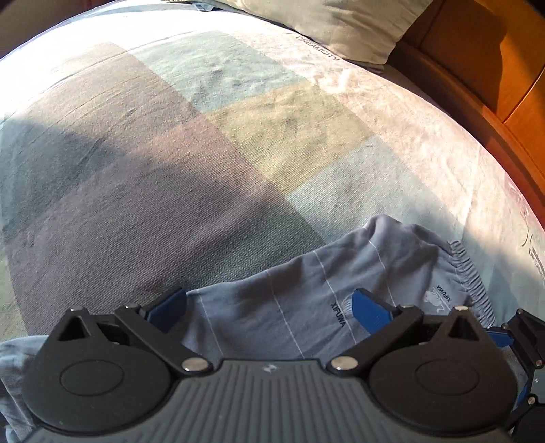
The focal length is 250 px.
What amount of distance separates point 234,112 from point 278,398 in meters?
0.263

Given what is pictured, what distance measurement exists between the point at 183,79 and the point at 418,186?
319 millimetres

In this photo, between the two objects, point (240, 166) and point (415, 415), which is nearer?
point (415, 415)

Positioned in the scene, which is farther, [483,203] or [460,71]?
[460,71]

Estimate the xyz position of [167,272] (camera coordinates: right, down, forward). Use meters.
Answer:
(-0.071, 0.029, 0.164)

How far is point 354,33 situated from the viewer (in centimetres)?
34.1

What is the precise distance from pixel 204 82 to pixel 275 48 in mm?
179

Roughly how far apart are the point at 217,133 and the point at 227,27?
35.3cm

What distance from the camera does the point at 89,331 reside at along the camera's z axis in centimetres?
6.2

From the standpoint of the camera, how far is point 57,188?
0.561ft

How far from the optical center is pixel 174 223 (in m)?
0.181

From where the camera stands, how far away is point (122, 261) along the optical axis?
0.159 m

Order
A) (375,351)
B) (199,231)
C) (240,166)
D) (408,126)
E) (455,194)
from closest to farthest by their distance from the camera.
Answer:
(375,351)
(199,231)
(240,166)
(455,194)
(408,126)

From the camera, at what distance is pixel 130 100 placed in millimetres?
235

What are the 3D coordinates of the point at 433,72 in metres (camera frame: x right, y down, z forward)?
(0.362, -0.348, 0.393)

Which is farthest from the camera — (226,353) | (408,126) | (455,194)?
(408,126)

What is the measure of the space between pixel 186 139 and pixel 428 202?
272 mm

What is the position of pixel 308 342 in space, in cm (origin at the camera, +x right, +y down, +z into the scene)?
(2.6, 7.7, 16.2)

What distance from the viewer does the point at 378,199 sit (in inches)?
9.36

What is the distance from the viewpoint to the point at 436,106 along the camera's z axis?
16.15 inches

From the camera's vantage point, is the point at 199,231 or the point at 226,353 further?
the point at 199,231

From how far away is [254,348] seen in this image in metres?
0.153

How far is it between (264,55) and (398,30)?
0.270 meters
